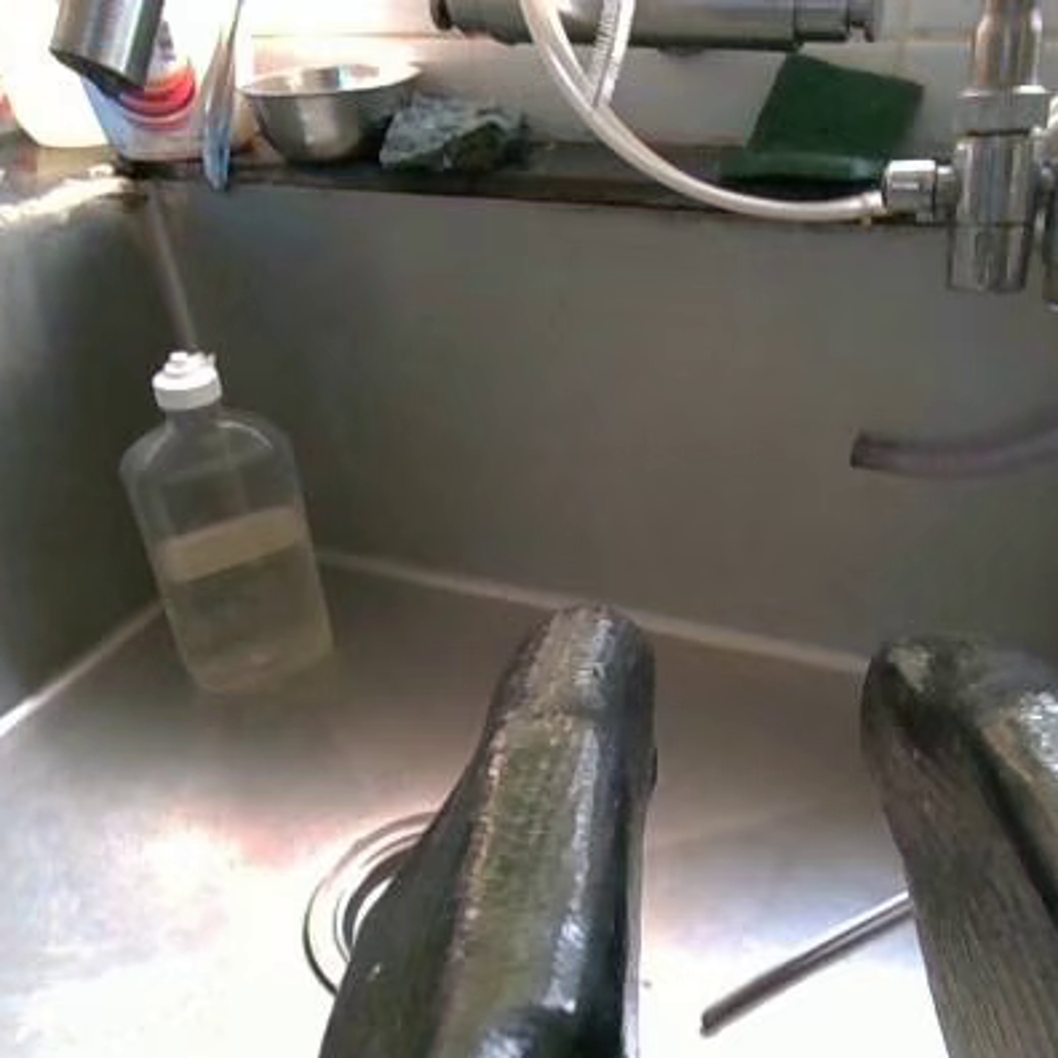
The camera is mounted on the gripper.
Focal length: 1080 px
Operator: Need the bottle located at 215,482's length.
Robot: 6.5 inches
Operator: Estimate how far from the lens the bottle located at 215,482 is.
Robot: 19.3 inches
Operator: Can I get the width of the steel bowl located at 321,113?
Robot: 2.6 inches
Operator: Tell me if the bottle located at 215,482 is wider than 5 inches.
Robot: No
